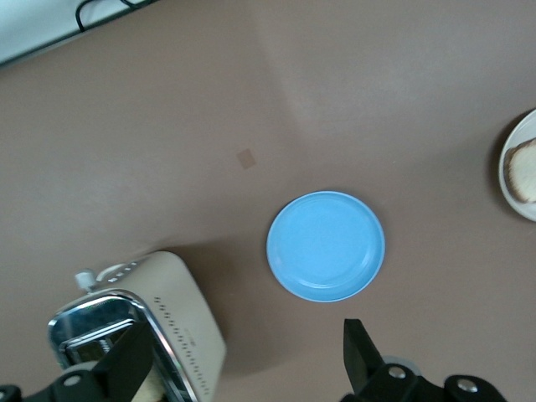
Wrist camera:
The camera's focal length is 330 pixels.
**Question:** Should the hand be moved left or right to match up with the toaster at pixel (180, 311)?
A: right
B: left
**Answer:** B

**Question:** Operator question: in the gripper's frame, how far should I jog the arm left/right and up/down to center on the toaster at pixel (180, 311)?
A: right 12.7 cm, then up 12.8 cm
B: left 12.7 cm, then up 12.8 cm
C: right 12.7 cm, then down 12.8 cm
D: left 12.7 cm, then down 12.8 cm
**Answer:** D

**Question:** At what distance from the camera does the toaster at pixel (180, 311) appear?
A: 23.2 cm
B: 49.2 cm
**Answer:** B

